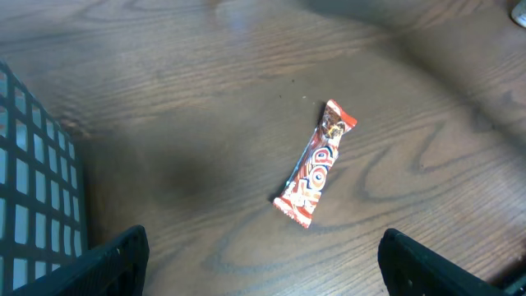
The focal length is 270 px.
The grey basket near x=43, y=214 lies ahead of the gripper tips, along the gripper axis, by 9.2 cm.
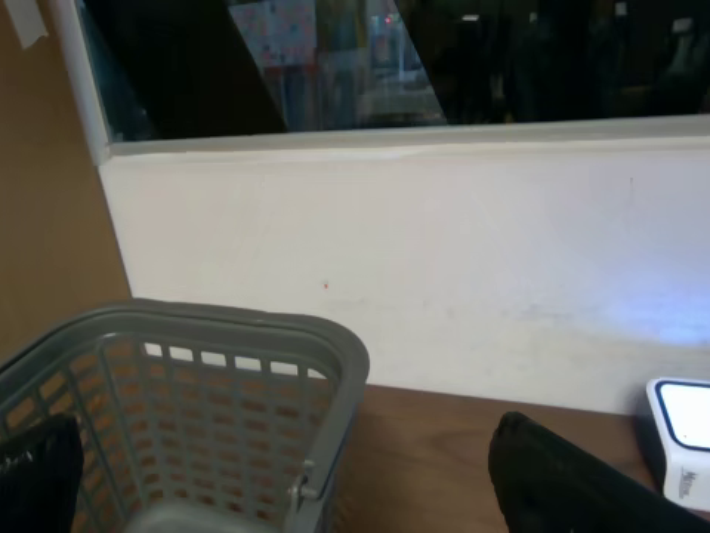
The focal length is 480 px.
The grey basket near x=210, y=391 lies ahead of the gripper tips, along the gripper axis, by 27.6 cm.
